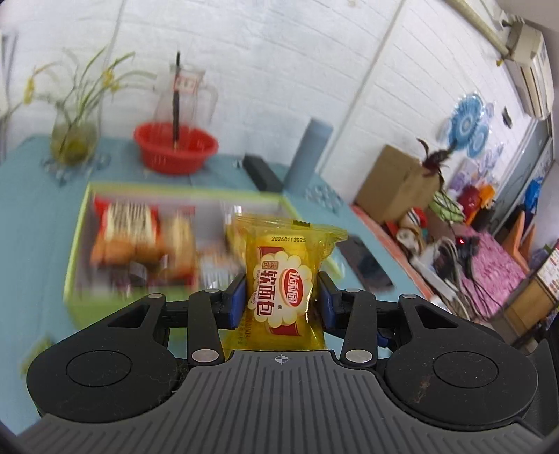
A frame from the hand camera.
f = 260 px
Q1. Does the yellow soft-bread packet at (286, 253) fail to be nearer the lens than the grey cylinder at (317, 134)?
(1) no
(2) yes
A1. (1)

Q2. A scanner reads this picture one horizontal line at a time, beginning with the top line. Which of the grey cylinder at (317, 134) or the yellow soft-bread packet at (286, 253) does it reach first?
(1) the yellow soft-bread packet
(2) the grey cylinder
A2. (2)

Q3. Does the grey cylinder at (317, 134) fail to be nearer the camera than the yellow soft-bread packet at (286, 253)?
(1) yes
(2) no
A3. (1)

